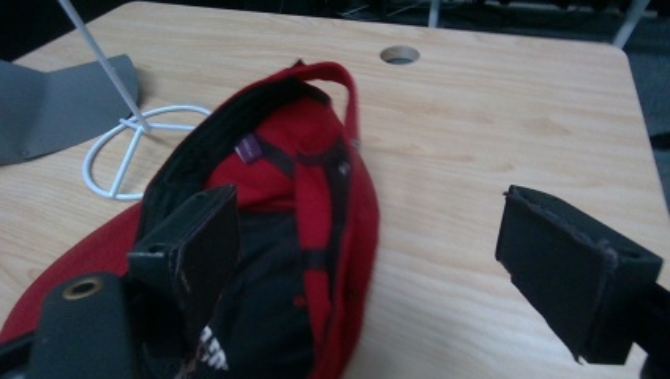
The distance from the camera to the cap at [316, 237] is 23.3 centimeters.
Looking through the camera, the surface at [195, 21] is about 56.0 centimeters away.
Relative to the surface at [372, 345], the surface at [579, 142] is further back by 10.0 centimeters.
